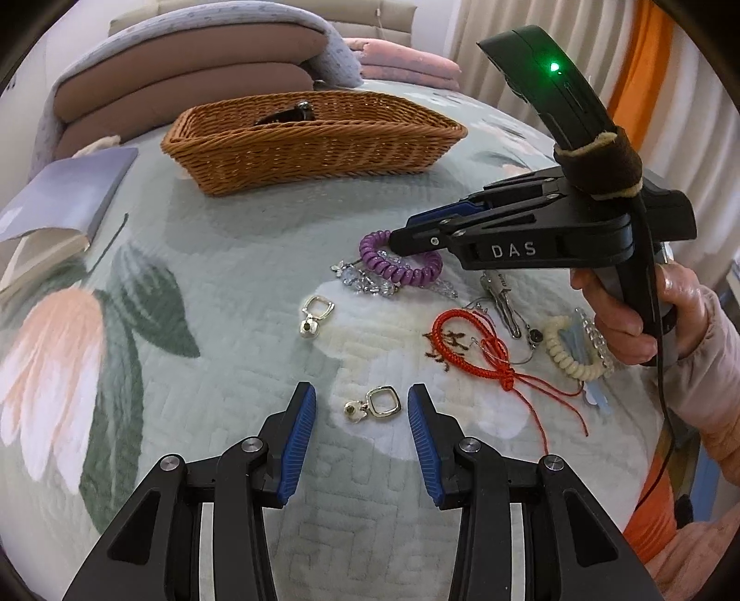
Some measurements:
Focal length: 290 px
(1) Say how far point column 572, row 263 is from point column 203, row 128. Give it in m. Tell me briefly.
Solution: roughly 0.370 m
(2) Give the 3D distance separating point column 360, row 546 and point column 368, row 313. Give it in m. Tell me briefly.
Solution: About 0.117 m, straight-line.
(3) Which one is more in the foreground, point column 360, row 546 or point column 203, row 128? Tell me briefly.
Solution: I'd say point column 360, row 546.
